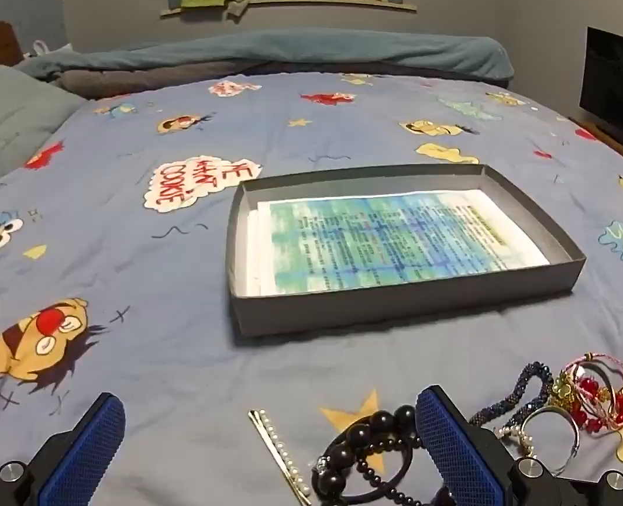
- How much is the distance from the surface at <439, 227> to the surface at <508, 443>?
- Roughly 22.4 centimetres in a straight line.
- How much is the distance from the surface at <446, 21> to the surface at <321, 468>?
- Roughly 270.8 centimetres in a straight line.
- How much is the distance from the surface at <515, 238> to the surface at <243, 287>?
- Roughly 27.3 centimetres in a straight line.
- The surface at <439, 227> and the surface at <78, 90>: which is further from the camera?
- The surface at <78, 90> sits farther back.
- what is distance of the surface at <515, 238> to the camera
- Its depth is about 32.9 centimetres.
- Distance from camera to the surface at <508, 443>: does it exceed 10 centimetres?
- yes
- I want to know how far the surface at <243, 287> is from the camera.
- 27.2 centimetres from the camera.
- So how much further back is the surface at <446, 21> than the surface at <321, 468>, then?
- About 184.2 centimetres further away.
